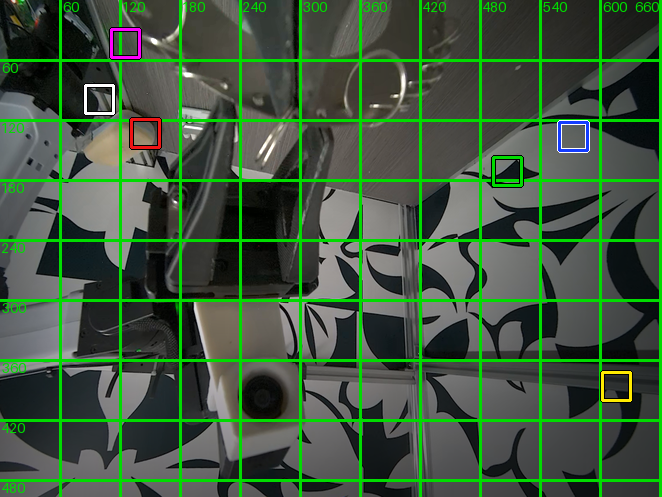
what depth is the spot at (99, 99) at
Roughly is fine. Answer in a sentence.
It's 48 cm away.

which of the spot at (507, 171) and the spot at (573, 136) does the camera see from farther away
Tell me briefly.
the spot at (507, 171)

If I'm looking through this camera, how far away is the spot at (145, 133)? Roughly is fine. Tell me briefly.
Roughly 51 cm.

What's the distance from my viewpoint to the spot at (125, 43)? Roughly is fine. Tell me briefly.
39 cm.

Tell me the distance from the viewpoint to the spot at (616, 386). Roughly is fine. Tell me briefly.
39 cm.

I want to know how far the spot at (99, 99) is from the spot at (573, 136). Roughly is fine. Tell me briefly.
Around 83 cm, point to point.

